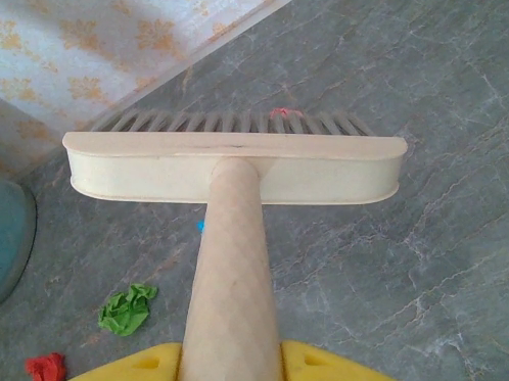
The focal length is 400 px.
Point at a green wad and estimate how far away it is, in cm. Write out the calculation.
Pixel: (127, 310)
Endpoints: (109, 330), (146, 285)
Size in pixels = √((146 − 109)² + (330 − 285)²) = 58 px
Physical size ≈ 5.8 cm
Depth = focal length × physical size ÷ size in pixels = 400 × 5.8 ÷ 58 = 40.0 cm
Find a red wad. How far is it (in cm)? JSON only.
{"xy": [47, 370], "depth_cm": 46.2}
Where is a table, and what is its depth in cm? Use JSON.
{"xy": [433, 174], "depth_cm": 29.5}
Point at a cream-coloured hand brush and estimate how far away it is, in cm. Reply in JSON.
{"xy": [234, 170], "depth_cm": 15.7}
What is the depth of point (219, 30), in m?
0.503
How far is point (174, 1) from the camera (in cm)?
46.7
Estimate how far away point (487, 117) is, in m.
0.284
